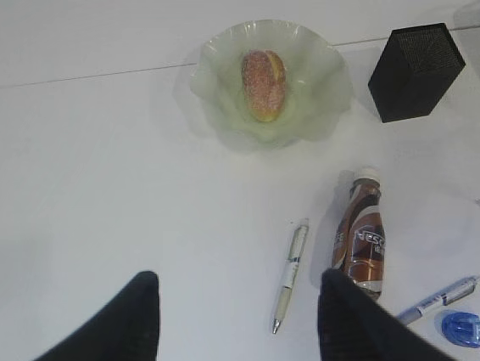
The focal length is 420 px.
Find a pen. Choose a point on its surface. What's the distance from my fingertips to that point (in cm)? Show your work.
Where the fingertips would meet: pixel (238, 299), depth ≈ 12.0 cm
Pen: pixel (299, 238), depth ≈ 52.7 cm
Forward = object depth − fingertip depth = 52.7 − 12.0 = 40.7 cm
Right of the fingertips ≈ 8.5 cm
Down from the fingertips ≈ 2.9 cm
Total distance = √(forward² + right² + down²) = √(40.7² + 8.5² + 2.9²) = 41.7 cm
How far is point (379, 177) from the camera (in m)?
0.571
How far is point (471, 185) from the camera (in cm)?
56.5
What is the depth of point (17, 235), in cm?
53.9
